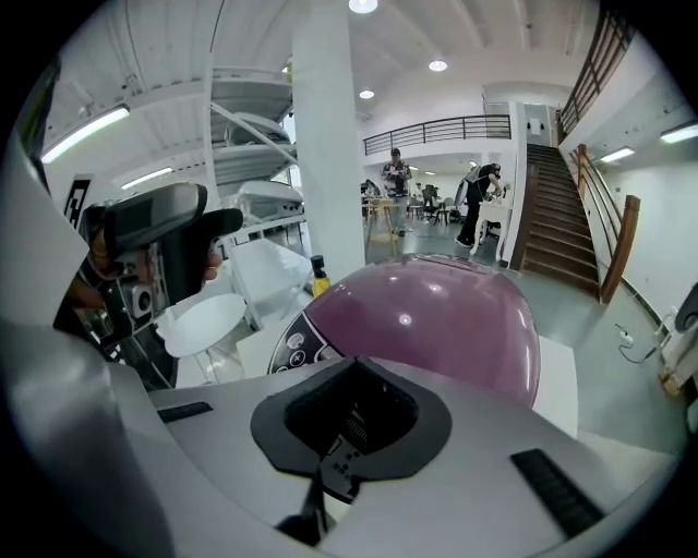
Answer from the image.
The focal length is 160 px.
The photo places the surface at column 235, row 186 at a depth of 1.32 m.
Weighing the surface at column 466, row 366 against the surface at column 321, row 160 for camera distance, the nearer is the surface at column 466, row 366.
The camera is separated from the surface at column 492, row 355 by 0.10 m.
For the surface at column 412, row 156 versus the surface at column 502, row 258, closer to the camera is the surface at column 502, row 258.
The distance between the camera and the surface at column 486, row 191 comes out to 1.96 m.
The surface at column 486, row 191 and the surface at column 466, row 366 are 3.01 m apart.
